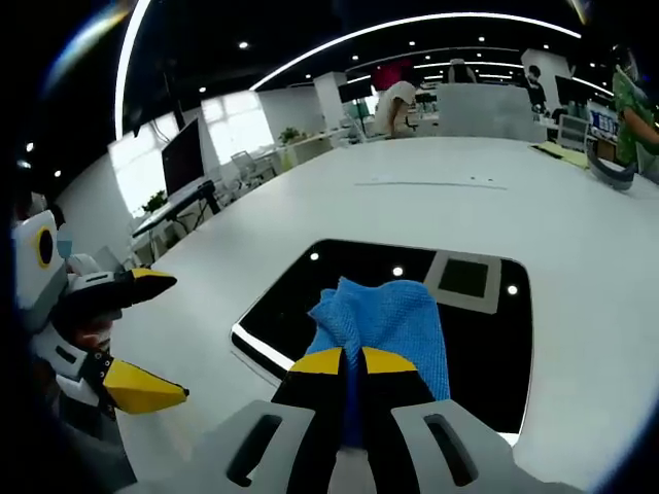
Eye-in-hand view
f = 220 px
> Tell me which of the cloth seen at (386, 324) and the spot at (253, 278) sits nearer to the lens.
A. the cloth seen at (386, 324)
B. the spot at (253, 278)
A.
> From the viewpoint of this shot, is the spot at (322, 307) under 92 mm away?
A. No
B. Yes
A.
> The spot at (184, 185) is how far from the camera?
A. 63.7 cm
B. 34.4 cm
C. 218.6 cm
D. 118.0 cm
A.
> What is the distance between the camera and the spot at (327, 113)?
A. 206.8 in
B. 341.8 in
A.
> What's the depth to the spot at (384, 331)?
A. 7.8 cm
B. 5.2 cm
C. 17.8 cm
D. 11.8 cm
D.
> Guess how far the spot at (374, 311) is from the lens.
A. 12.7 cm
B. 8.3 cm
A.
